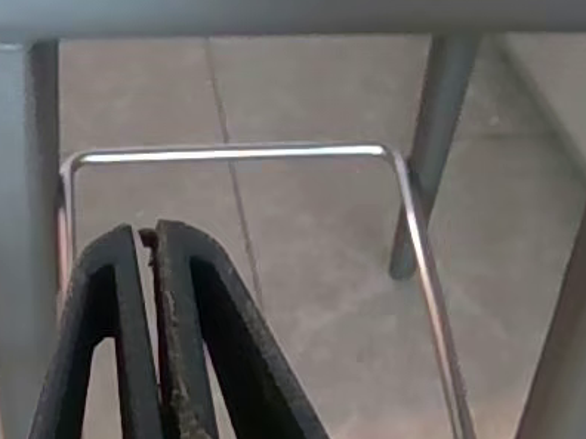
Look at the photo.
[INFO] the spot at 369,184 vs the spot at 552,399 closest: spot at 552,399
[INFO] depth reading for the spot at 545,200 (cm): 117.6
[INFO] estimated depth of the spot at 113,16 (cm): 38.7
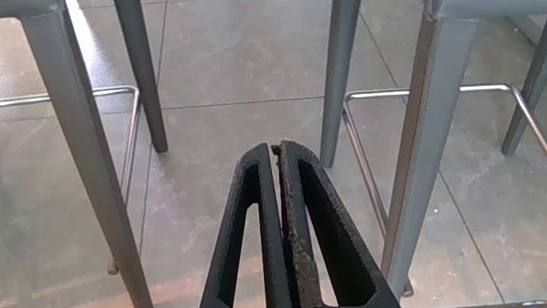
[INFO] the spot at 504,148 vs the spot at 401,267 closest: spot at 401,267
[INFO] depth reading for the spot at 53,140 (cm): 110.7
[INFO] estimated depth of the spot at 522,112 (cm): 94.7
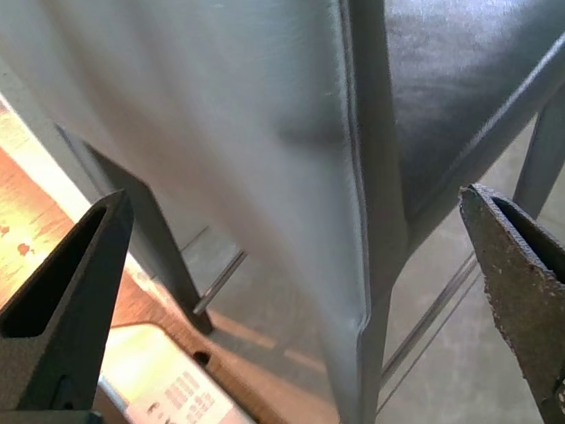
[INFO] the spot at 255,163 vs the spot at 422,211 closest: spot at 255,163
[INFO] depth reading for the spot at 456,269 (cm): 81.5
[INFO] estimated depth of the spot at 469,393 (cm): 68.5
